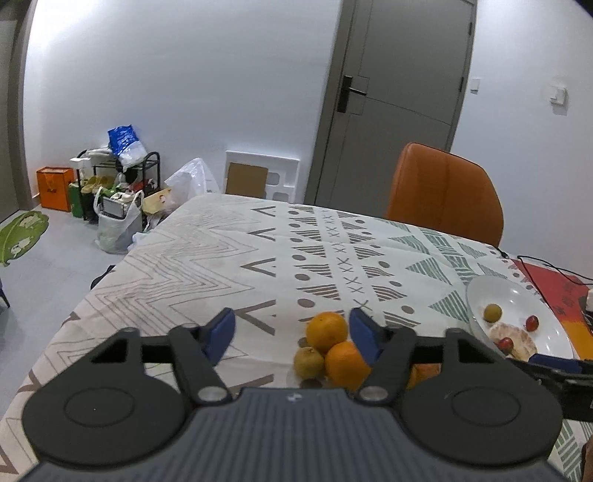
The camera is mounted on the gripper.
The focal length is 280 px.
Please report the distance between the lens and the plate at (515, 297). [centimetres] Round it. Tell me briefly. The plate at (515, 297) is at a depth of 32 cm.
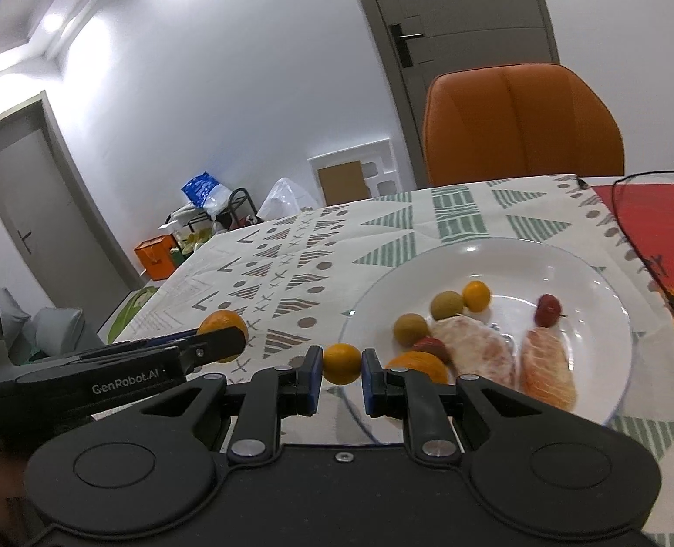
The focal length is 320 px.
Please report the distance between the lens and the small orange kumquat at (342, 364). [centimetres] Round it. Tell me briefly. The small orange kumquat at (342, 364) is at a depth of 13 cm.
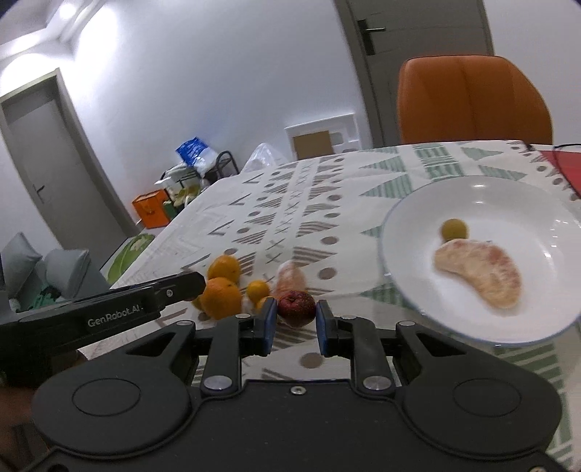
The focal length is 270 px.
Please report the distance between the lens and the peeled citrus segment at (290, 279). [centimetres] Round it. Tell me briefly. The peeled citrus segment at (290, 279) is at a depth of 23 cm.
